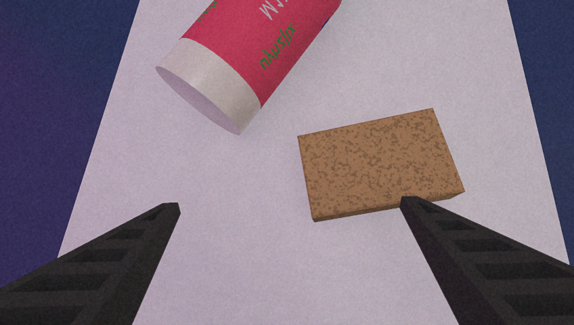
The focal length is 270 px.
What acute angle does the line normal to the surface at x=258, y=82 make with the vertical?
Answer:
73°
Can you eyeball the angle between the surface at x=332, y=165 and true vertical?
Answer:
90°
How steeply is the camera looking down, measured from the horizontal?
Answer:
69°
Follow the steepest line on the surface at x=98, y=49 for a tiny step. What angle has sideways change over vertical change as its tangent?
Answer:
90°
